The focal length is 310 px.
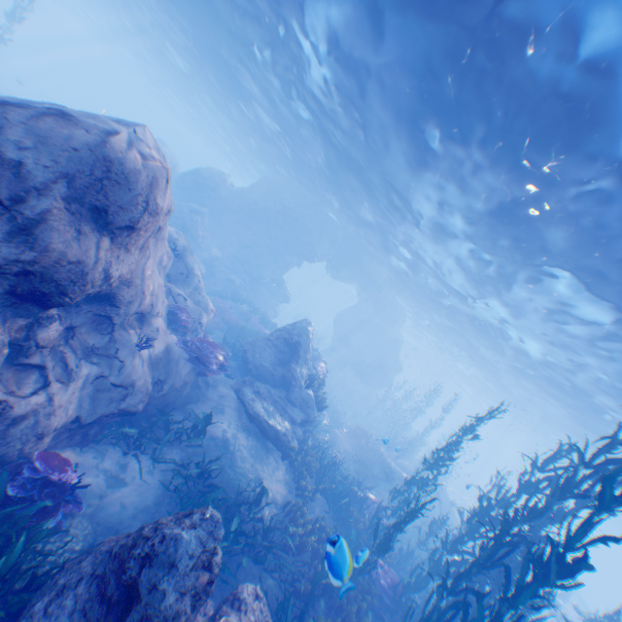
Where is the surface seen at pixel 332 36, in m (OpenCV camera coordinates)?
(0.76, -9.59, 10.87)

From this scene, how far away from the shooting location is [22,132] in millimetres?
4383

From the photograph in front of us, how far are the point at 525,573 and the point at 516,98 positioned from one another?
1034cm

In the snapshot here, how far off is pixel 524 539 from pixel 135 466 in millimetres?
8907

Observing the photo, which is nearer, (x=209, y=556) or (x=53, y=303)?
(x=209, y=556)

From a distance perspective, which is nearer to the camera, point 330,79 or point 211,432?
point 211,432

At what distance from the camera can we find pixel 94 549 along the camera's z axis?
4754mm

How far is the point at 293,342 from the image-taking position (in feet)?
47.1

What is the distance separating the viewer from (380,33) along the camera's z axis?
30.5ft

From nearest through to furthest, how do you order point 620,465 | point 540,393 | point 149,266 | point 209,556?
point 209,556, point 620,465, point 149,266, point 540,393

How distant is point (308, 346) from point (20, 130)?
38.5 feet

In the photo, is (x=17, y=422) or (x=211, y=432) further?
(x=211, y=432)

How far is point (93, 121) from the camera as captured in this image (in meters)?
5.02

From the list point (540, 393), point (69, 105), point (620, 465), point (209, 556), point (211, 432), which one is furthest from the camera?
point (69, 105)

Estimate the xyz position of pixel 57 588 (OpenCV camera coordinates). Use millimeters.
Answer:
(-3269, 3583, 4016)

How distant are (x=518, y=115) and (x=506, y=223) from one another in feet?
14.8

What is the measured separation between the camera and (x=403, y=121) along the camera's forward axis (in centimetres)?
1160

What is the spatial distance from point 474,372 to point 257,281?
27.1 meters

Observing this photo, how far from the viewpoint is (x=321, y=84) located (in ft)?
44.8

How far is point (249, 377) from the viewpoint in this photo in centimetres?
1327

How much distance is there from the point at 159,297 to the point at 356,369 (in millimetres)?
30641

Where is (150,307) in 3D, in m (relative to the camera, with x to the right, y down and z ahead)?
(-4.40, -0.09, 8.52)

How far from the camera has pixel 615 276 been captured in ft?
32.4
